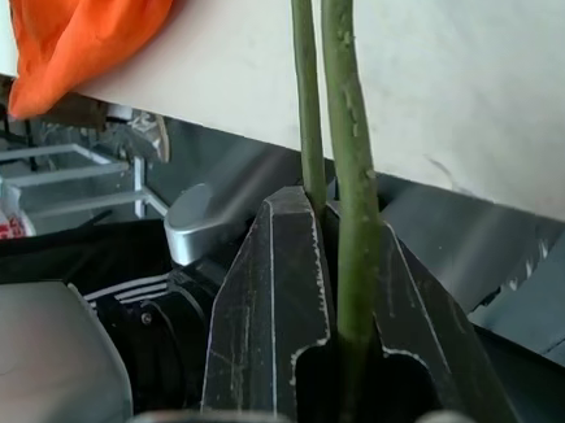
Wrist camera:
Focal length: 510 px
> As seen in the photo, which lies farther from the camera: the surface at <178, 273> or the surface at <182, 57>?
the surface at <178, 273>
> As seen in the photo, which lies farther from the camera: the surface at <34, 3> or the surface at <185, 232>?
the surface at <185, 232>
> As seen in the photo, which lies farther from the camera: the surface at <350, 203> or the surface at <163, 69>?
the surface at <163, 69>
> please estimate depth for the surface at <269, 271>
approx. 0.067 meters
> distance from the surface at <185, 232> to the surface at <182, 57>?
approx. 0.272 meters
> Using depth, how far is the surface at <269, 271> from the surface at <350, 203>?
approx. 0.014 meters
